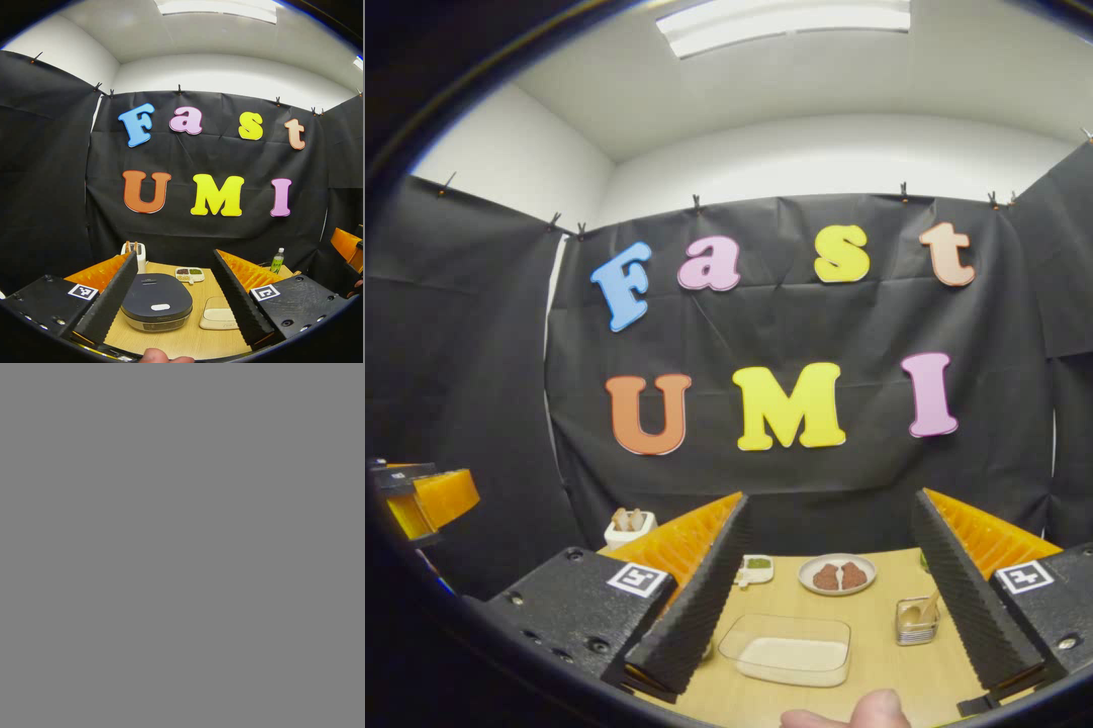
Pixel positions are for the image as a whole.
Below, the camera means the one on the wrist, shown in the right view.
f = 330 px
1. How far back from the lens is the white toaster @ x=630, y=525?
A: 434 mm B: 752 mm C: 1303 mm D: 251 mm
B
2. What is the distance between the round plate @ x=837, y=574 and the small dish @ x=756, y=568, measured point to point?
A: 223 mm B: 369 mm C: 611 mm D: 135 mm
A
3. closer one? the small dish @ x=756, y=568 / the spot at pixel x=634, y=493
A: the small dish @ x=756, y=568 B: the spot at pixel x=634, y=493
A
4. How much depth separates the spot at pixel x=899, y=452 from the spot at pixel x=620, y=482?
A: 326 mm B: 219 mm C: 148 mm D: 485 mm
C
